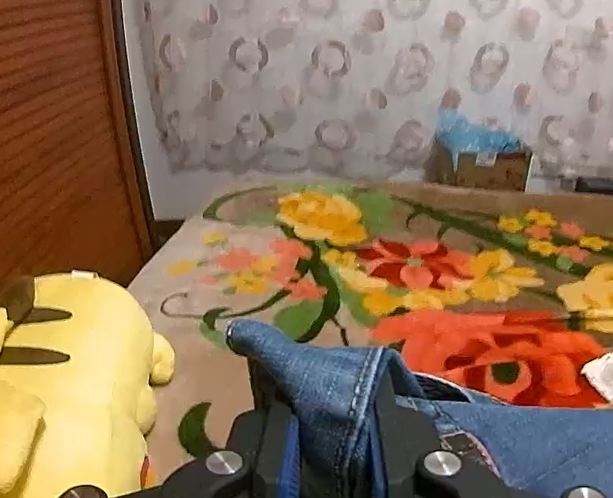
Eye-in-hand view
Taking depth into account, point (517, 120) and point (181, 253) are 54.0 inches apart.
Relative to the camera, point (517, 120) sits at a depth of 64.3 inches.
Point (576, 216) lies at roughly 41.7 inches from the camera.
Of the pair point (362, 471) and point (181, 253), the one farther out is point (181, 253).
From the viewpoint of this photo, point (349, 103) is 66.9 inches away.
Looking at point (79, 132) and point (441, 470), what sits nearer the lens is point (441, 470).
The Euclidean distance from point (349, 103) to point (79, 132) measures 45.2 inches.
